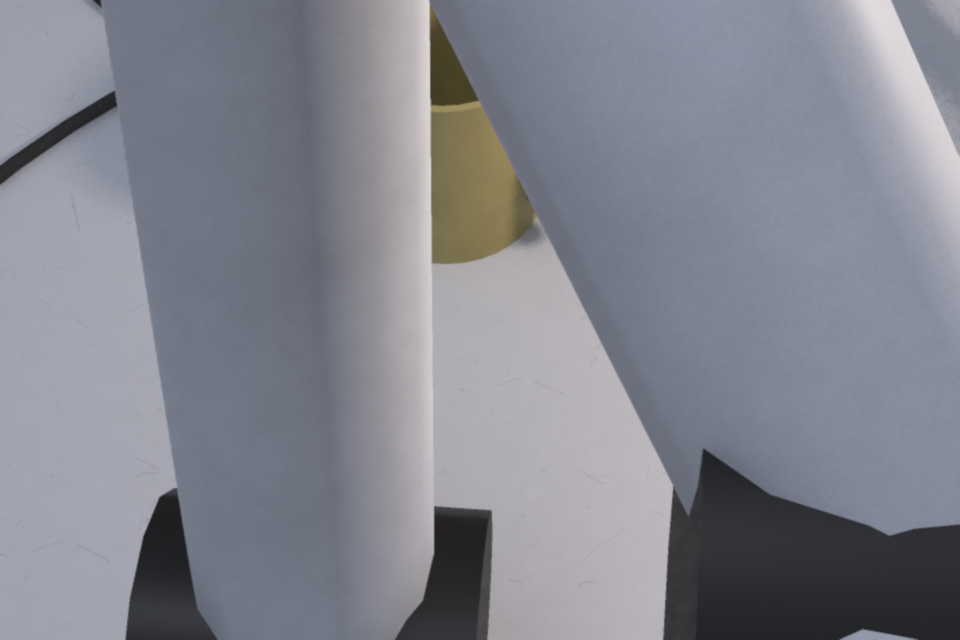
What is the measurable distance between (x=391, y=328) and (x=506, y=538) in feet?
0.86

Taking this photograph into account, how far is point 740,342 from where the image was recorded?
27.9 cm

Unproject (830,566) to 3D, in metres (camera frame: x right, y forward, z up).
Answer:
(0.054, 0.284, -0.038)

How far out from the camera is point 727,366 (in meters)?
0.28

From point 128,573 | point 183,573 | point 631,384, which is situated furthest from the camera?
point 128,573

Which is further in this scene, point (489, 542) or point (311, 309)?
point (489, 542)

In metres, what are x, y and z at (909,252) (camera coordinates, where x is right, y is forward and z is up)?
(0.065, 0.278, 0.010)

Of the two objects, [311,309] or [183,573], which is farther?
[183,573]

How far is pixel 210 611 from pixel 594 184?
24.2cm

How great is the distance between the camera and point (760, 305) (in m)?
0.28

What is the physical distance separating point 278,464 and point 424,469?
49 millimetres

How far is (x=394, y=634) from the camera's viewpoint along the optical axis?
48.5cm

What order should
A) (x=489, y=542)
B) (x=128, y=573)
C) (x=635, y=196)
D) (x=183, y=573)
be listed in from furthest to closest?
1. (x=128, y=573)
2. (x=489, y=542)
3. (x=183, y=573)
4. (x=635, y=196)

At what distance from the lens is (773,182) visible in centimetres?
27.0

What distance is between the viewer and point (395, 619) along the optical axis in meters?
0.48

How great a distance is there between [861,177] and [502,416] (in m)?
0.42

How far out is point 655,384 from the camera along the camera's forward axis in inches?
11.55

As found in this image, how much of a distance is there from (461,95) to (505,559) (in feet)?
0.69

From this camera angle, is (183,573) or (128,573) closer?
(183,573)

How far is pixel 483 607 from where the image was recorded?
52.0 centimetres

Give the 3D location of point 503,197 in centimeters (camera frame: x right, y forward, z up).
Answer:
(0.9, 70.7, 4.7)

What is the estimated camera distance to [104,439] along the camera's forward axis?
68.3 cm

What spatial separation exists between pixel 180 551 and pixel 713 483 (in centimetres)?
24.4
